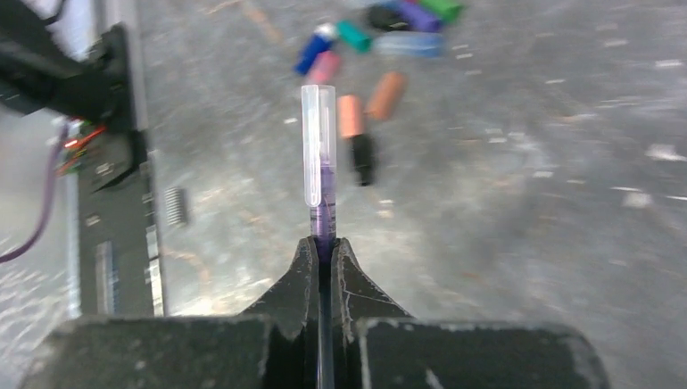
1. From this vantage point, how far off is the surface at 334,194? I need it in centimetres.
14.2 cm.
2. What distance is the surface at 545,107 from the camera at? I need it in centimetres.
21.6 cm.
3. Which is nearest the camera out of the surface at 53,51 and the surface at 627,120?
The surface at 627,120.
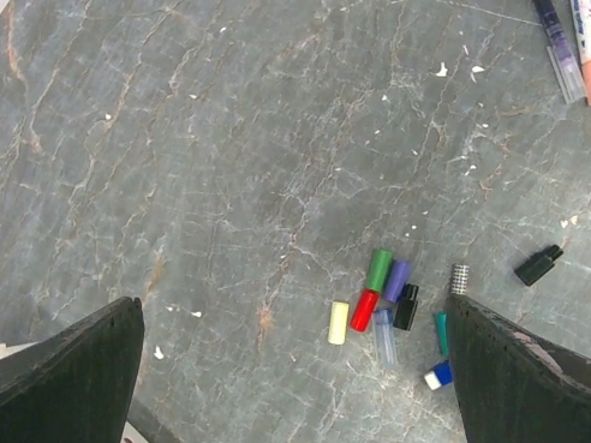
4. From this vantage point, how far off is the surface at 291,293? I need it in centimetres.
40.4 cm.
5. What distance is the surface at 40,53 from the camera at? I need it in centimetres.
46.7 cm.
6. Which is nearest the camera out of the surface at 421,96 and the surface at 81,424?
The surface at 81,424.
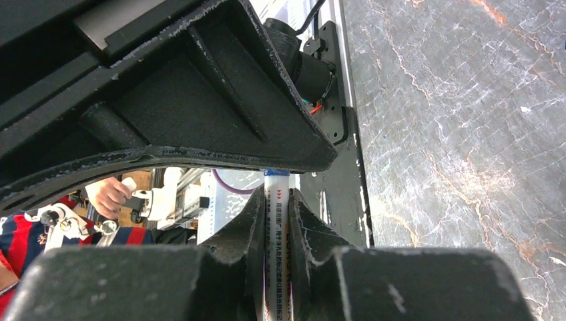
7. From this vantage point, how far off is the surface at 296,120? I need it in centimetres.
12.2 cm.
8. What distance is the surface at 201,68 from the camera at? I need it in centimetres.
10.1 cm.
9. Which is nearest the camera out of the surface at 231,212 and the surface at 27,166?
The surface at 27,166.
